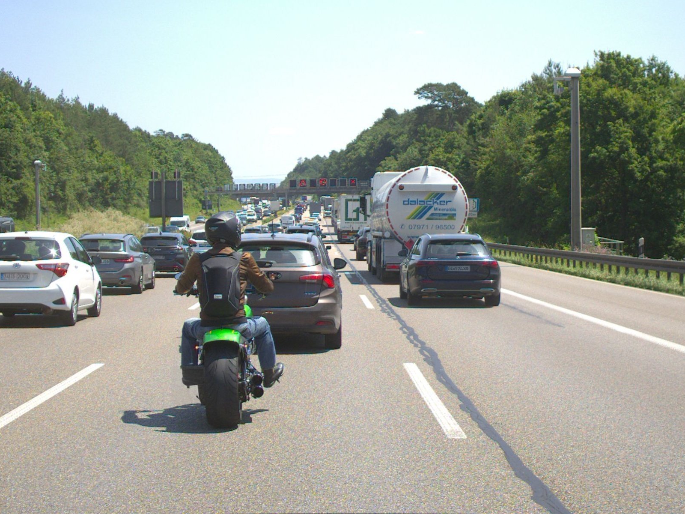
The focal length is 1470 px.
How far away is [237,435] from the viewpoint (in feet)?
35.3

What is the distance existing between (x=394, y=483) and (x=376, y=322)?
1546 centimetres

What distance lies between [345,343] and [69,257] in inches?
241

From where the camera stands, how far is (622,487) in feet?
29.1

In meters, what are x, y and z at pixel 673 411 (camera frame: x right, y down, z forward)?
(2.82, 1.31, 12.51)

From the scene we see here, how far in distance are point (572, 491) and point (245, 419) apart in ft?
9.57

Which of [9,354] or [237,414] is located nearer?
[237,414]

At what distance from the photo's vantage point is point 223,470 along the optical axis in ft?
30.2

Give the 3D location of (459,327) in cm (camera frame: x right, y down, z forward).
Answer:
(185, 111, 2315)

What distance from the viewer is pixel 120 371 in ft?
51.4

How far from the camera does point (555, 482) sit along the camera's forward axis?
893 cm

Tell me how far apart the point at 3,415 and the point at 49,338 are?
27.3ft

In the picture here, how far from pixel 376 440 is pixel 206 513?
9.99 feet

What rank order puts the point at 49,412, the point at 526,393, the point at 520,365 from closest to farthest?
the point at 49,412
the point at 526,393
the point at 520,365

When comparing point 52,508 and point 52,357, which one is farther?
point 52,357

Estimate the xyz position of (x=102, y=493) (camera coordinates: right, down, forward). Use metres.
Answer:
(-1.39, 1.36, 8.50)

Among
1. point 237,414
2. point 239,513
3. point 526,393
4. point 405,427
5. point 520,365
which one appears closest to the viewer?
point 239,513

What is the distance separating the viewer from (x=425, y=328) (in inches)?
898

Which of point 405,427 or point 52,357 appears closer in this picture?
point 405,427

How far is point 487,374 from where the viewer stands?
51.6ft

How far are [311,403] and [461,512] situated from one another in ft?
16.7

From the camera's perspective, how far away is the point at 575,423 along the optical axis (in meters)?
11.7

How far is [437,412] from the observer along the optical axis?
40.8 ft
